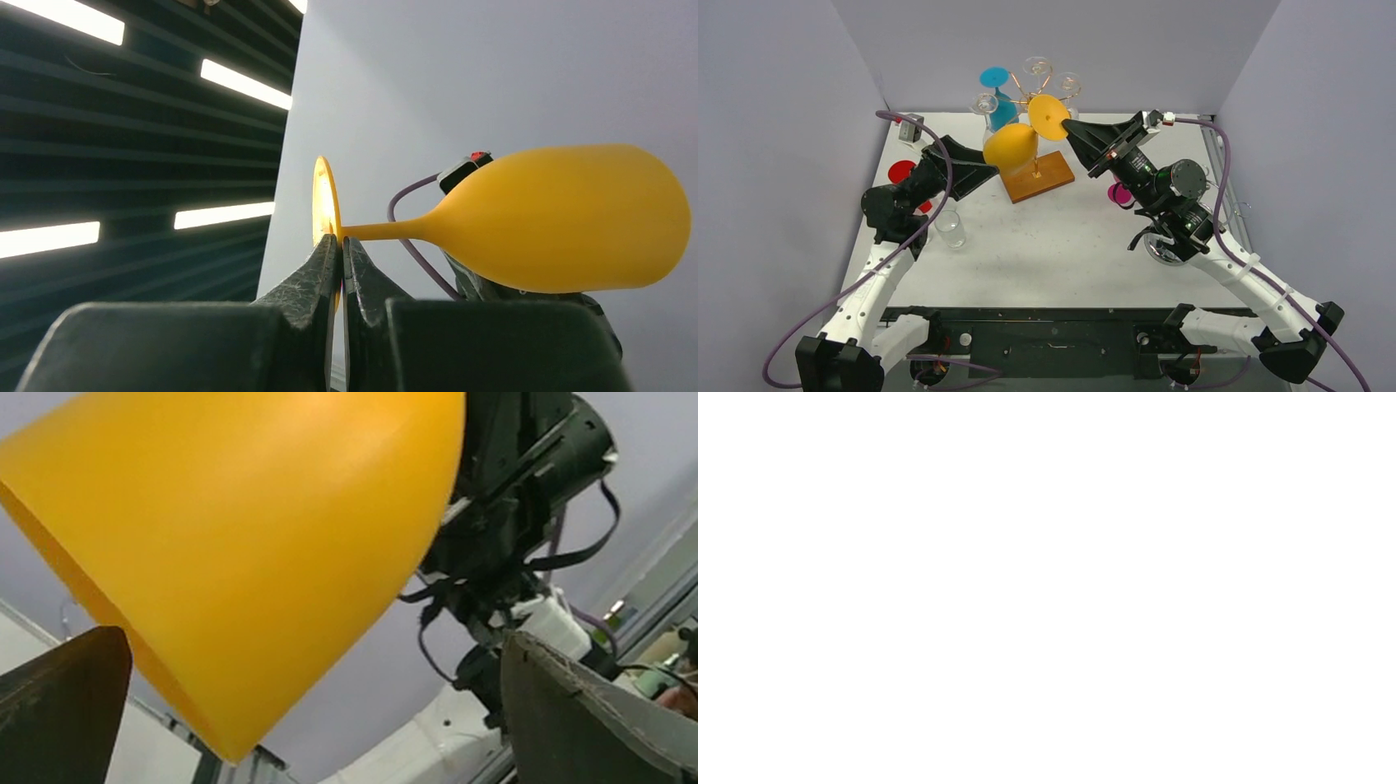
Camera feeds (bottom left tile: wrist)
- In gripper-forward terms, how far away is the bowl at pixel (271, 487) from the tips in metres?
= 0.008
- Determine the left-right offset of the bowl at pixel (271, 487) from the fingertips. Answer in metres. Positive means right.
= -0.007
